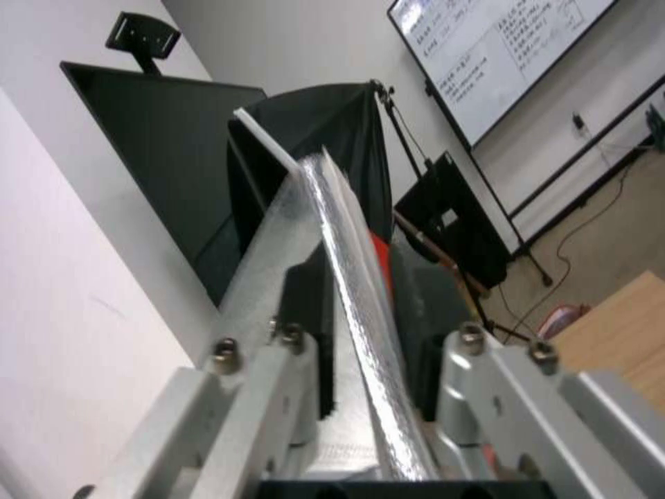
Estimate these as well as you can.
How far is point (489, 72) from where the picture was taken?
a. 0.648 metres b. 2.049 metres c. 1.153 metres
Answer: b
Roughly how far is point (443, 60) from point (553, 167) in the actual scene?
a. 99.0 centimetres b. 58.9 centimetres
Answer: a
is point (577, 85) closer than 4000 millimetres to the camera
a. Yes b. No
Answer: a
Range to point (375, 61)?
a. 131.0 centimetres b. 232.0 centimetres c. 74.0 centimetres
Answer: b
